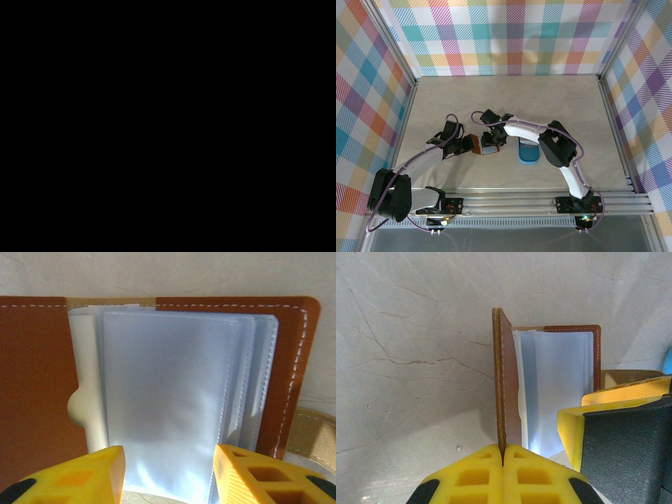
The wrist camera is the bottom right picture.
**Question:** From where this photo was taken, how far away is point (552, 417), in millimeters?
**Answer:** 168 mm from the camera.

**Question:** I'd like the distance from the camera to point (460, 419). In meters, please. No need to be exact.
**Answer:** I'd estimate 0.14 m.

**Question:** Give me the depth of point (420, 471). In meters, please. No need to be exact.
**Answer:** It's roughly 0.13 m from the lens.

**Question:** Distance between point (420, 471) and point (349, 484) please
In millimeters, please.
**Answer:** Just about 37 mm.

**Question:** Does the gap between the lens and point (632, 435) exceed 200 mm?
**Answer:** No.

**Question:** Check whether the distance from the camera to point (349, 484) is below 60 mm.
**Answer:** No.

